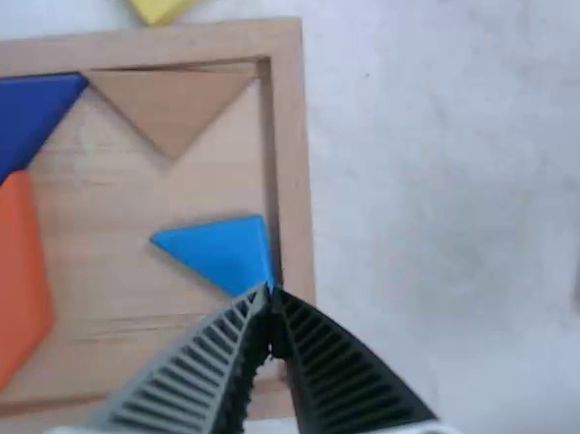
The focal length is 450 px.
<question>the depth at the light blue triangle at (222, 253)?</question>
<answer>approximately 13.4 cm</answer>
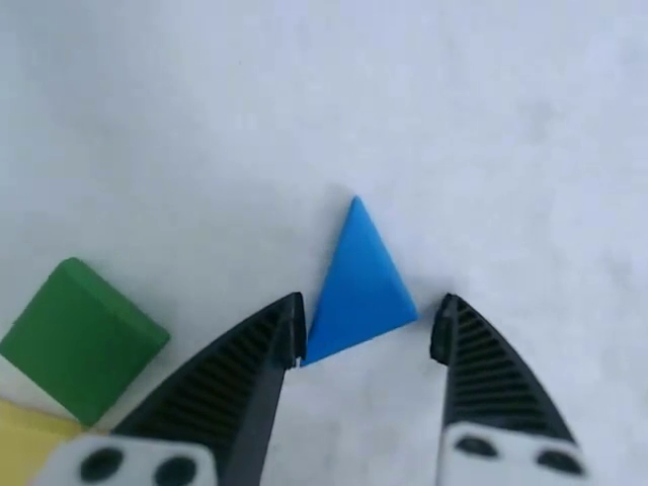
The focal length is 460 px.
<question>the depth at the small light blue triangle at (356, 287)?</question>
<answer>approximately 13.1 cm</answer>
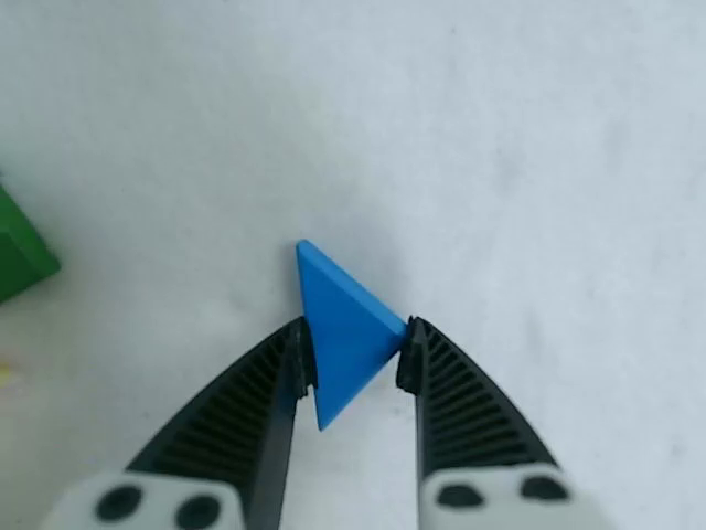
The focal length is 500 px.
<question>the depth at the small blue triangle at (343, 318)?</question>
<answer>approximately 13.2 cm</answer>
